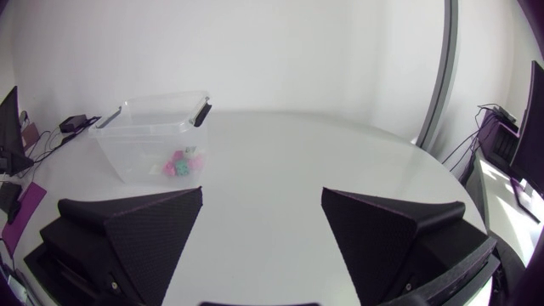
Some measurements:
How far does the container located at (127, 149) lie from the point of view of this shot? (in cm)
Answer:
34.0
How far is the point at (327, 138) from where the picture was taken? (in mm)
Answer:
588
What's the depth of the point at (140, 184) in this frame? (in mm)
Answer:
418
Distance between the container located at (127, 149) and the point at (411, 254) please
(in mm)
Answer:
453
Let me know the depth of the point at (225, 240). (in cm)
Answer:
31.1
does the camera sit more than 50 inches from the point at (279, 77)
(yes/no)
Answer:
no
